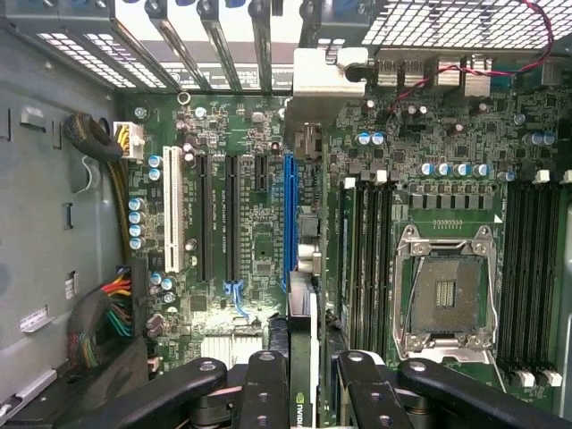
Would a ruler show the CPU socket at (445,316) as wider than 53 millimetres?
yes
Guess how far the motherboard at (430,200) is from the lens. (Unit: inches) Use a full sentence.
The camera sees the motherboard at (430,200) at a depth of 9.8 inches.
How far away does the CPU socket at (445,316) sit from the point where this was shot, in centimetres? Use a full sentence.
The range from the camera to the CPU socket at (445,316) is 26.0 centimetres.
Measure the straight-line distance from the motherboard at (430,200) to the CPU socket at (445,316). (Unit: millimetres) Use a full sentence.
Measured point to point, the motherboard at (430,200) and the CPU socket at (445,316) are 88 millimetres apart.
